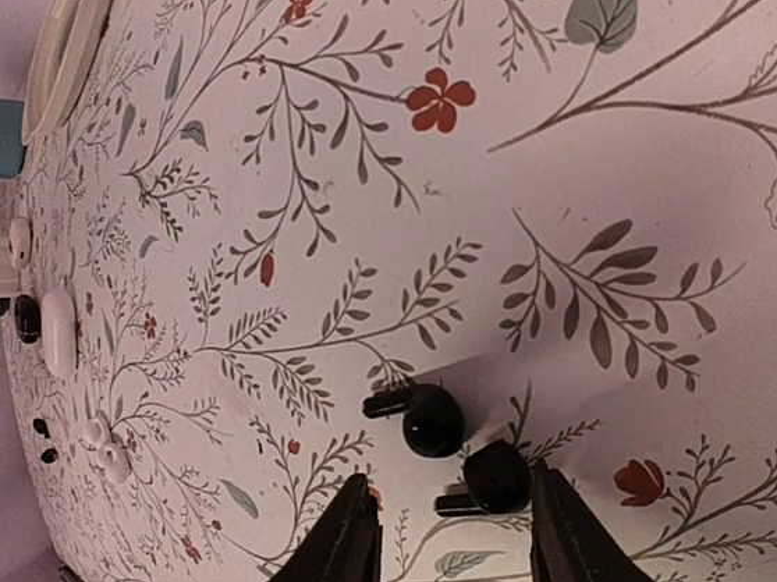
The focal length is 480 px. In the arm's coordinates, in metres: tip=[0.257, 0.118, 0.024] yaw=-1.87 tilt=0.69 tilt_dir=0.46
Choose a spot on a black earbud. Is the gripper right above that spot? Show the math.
Black earbud: at (435, 418)
Going straight down, the gripper lands at: (473, 476)
Gap right in the image ≈ -0.011 m
Gap up in the image ≈ 0.012 m
Image right, in the arm's axes = (cos(yaw), sin(yaw)) = (cos(-1.87), sin(-1.87)) = (-0.295, -0.956)
Image up, in the arm's axes = (-sin(yaw), cos(yaw)) = (0.956, -0.295)
Move = gap right × image right + gap up × image up = -0.011 × (-0.295, -0.956) + 0.012 × (0.956, -0.295) = (0.015, 0.007) m
Target = tip + move = (0.257, 0.118) + (0.015, 0.007) = (0.272, 0.125) m
Distance to move = √(0.015² + 0.007²) = 0.017 m
Lined up (within 0.02 m)? 0.017 < 0.02, so yes
